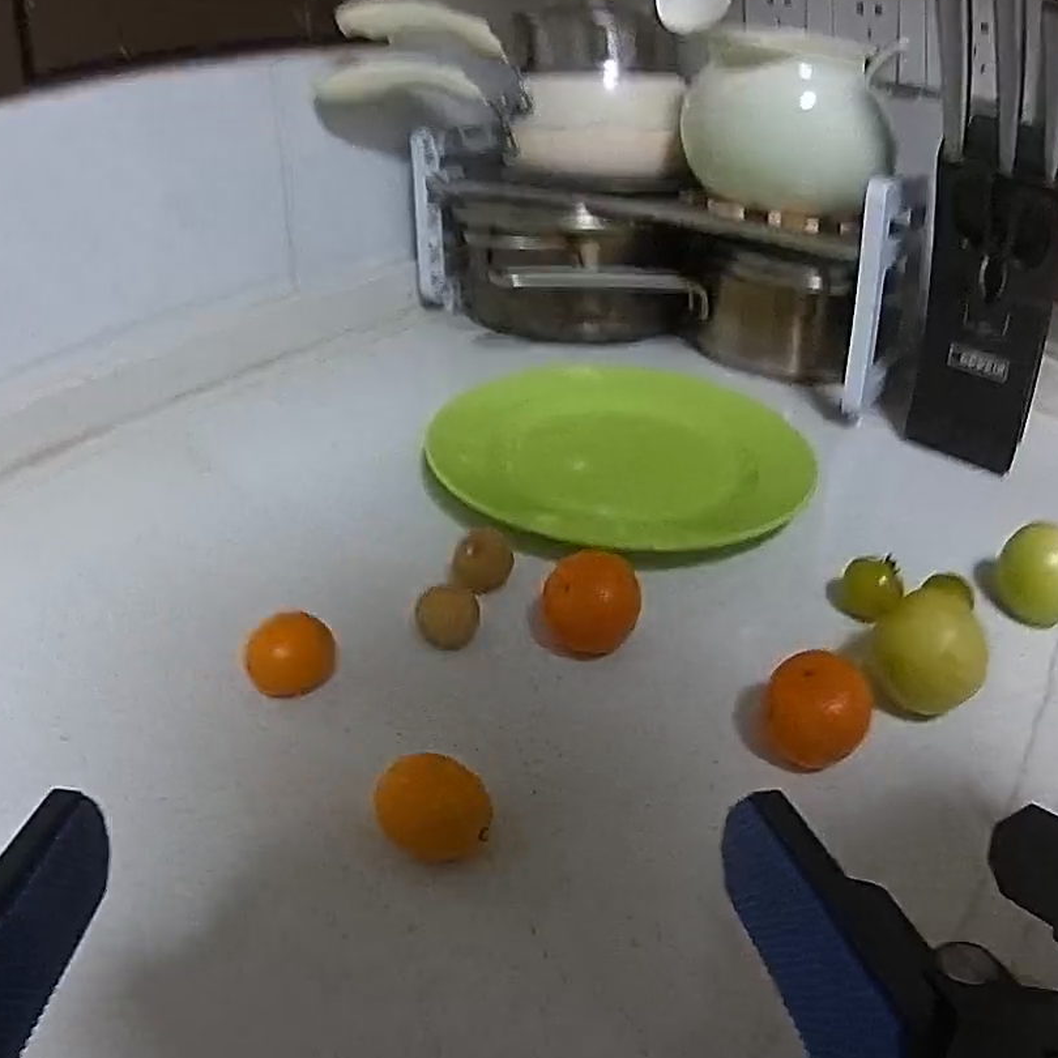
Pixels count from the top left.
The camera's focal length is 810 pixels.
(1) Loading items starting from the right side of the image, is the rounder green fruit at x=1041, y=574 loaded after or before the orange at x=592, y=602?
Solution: Before
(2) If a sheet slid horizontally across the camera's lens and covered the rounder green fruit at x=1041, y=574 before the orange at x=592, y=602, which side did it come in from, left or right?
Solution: Right
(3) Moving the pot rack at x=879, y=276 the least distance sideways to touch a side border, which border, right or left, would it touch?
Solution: Right
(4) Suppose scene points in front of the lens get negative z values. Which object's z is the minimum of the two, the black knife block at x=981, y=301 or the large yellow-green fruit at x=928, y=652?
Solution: The black knife block
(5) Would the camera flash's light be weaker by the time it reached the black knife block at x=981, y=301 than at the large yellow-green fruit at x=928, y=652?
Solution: Yes
